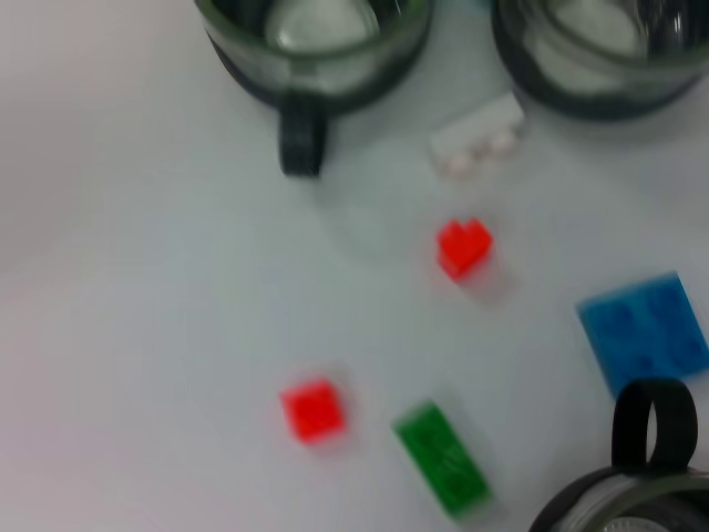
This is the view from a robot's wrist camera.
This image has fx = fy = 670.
Measured from the camera, the white block at (478, 137) is 0.235m away.
Measured from the camera, the small red block at (312, 409) is 0.219m away.
Measured from the camera, the point at (486, 468) is 0.213m away.
Measured from the camera, the point at (43, 364) is 0.223m away.
Measured from the camera, the point at (494, 441) is 0.215m away.
Measured from the camera, the point at (647, 302) is 0.218m away.
From where the picture was taken, the point at (688, 99) is about 0.242m away.
